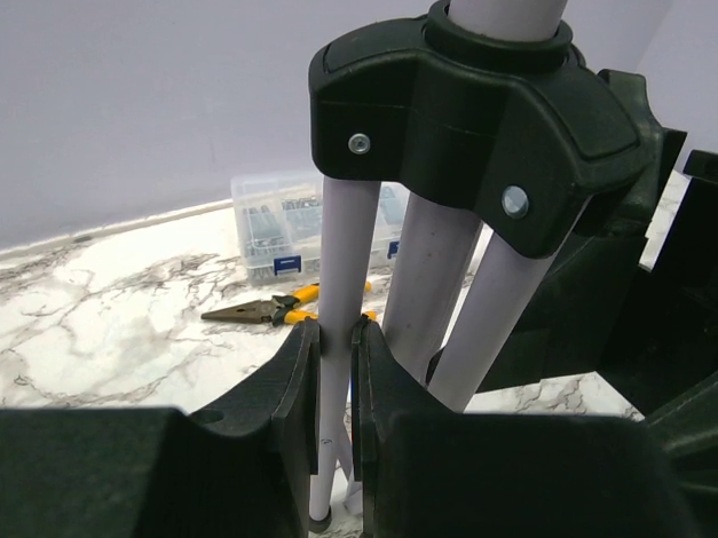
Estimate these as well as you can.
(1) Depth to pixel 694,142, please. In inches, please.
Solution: Pixel 694,142 sits about 26.6 inches away.
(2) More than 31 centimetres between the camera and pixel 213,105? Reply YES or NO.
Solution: YES.
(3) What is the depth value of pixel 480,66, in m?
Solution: Roughly 0.076 metres from the viewpoint.
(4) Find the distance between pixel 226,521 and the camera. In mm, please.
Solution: I'd say 51 millimetres.
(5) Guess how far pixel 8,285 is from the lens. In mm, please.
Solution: Close to 433 millimetres.
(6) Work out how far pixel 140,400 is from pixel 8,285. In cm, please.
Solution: My estimate is 19.7 centimetres.
